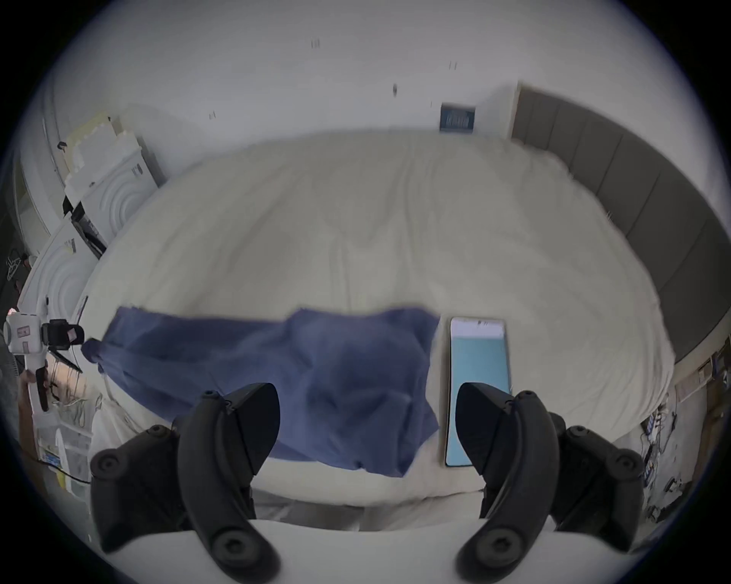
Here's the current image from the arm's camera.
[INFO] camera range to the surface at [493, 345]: 0.222 m.
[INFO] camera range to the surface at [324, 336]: 0.226 m.
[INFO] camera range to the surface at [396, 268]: 0.295 m.
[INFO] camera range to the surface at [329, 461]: 0.158 m.
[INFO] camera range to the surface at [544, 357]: 0.204 m.
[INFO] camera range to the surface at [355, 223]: 0.355 m.
